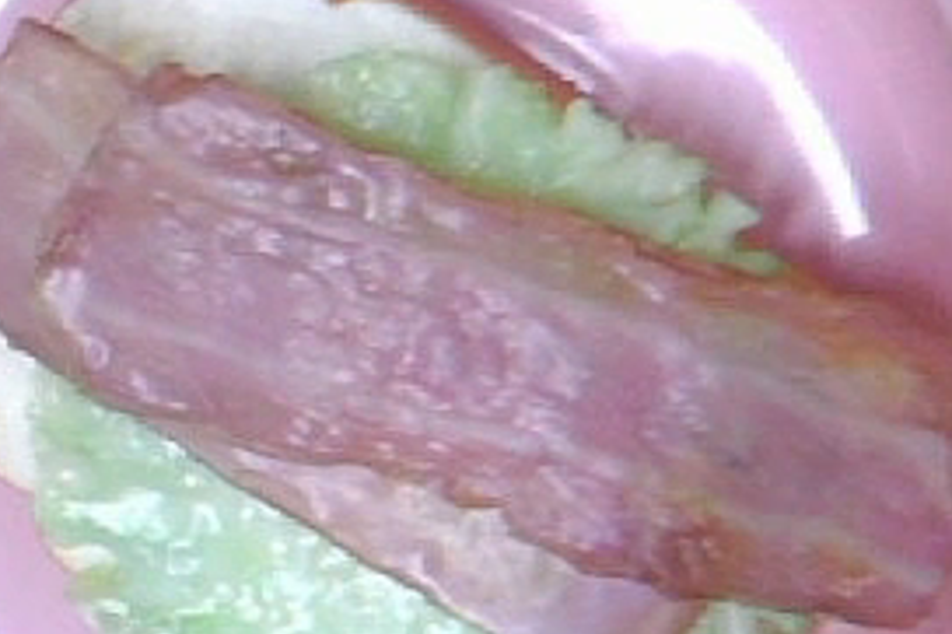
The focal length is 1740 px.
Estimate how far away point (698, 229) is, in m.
0.237
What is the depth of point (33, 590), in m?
0.283
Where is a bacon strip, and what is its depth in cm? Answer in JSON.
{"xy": [694, 429], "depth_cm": 23.8}
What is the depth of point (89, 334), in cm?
24.6
